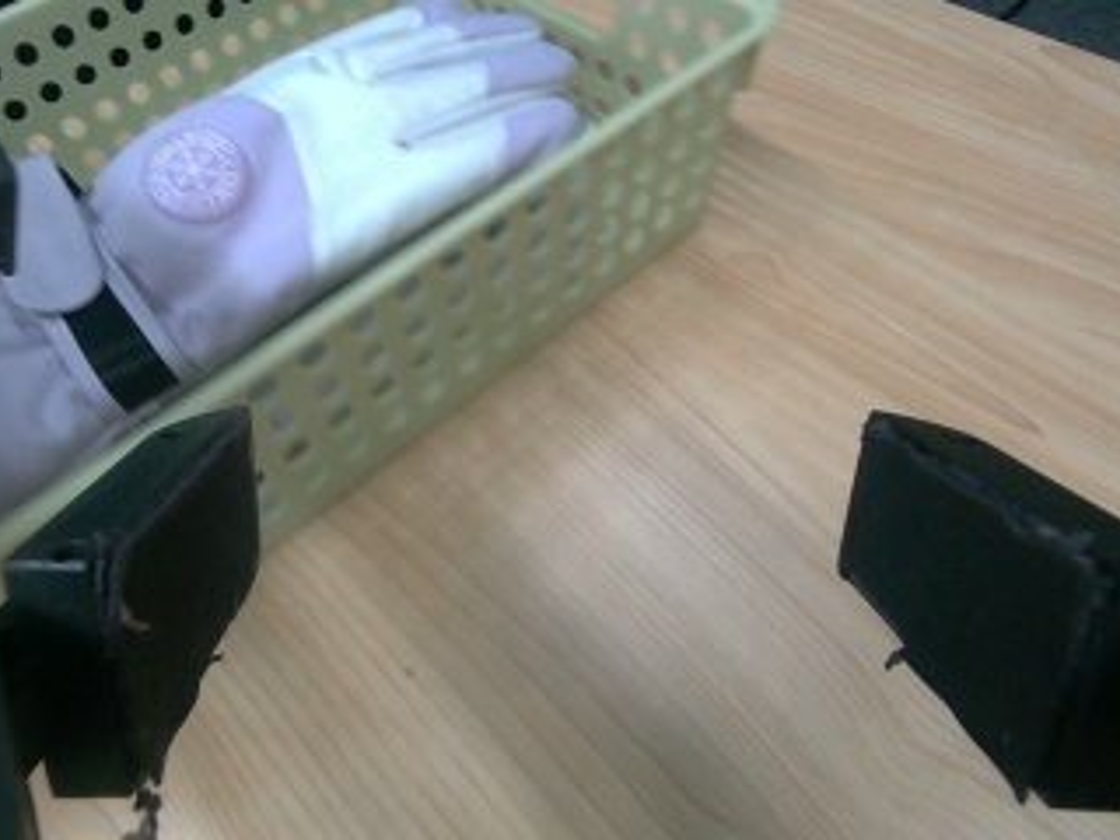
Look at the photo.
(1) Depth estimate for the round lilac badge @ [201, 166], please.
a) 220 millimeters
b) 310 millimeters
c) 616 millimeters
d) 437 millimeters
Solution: a) 220 millimeters
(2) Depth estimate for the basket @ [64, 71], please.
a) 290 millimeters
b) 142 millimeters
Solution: a) 290 millimeters
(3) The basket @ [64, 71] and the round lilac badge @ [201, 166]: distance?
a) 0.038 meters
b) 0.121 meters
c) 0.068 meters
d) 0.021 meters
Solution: b) 0.121 meters
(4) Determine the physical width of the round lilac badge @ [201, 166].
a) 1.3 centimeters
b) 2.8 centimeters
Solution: b) 2.8 centimeters
